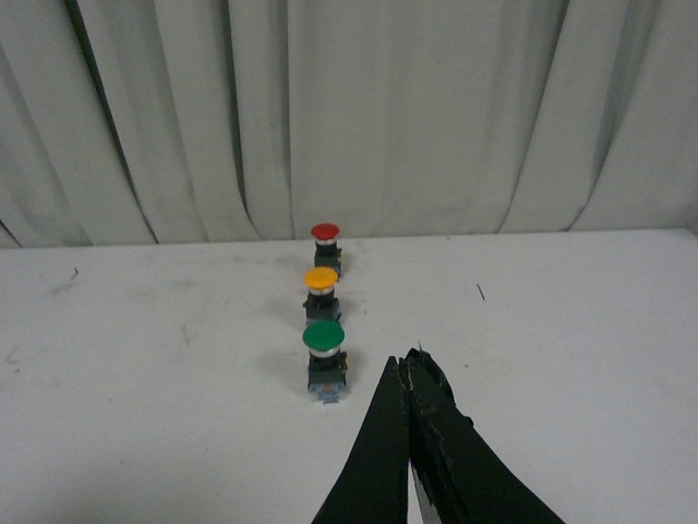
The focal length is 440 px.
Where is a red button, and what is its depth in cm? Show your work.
Position in the image: (323, 231)
Endpoints: (311, 231), (338, 231)
Size in pixels = 338 - 311 = 27 px
True size ≈ 3.6 cm
Depth = focal length × true size / size in pixels = 440 × 3.6 / 27 = 58.7 cm
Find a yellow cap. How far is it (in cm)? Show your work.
Position in the image: (321, 277)
Endpoints: (304, 277), (337, 277)
Size in pixels = 337 - 304 = 33 px
True size ≈ 3.6 cm
Depth = focal length × true size / size in pixels = 440 × 3.6 / 33 = 48.0 cm
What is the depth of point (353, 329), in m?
0.525
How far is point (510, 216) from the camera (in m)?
0.691
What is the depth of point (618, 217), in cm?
69.5
